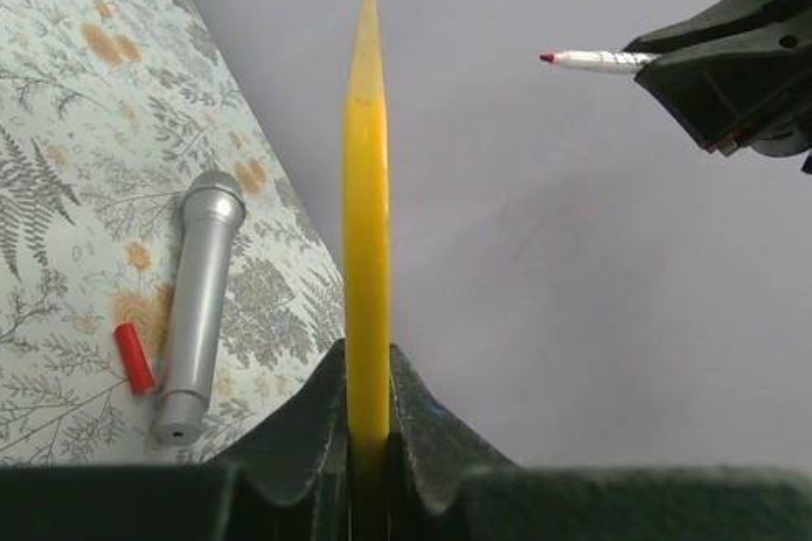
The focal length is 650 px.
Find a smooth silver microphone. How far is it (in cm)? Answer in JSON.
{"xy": [212, 208], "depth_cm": 48.2}
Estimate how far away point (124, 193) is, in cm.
45.5
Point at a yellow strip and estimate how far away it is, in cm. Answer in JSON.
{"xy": [365, 183], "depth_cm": 8.6}
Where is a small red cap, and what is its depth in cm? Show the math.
Pixel: (137, 373)
Edge pixels: (121, 326), (144, 389)
Size in the image = √((144 - 121)² + (389 - 326)²) = 67 px
Physical size ≈ 4.0 cm
Depth = focal length × physical size / size in the image = 650 × 4.0 / 67 = 38.8 cm
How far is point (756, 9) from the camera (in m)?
0.335
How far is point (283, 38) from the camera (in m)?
0.776
